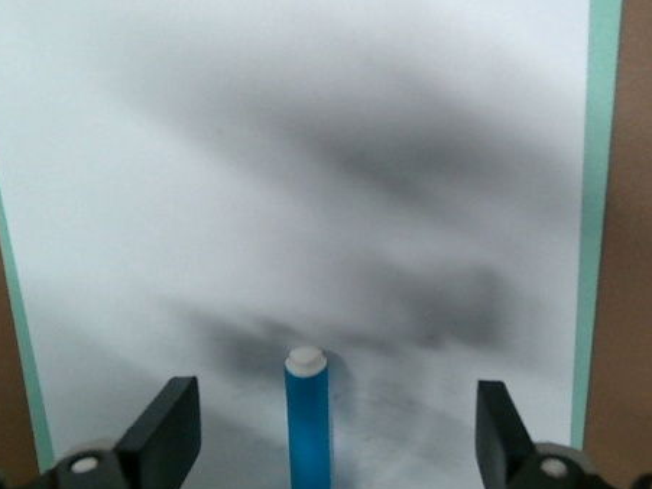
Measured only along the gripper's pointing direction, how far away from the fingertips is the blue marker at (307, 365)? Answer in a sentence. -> The gripper's remaining advance to be level with the blue marker at (307, 365) is 4.0 centimetres.
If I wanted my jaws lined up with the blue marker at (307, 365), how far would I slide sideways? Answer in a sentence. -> The sideways correction needed to align the end effector with the blue marker at (307, 365) is 1.5 centimetres left.
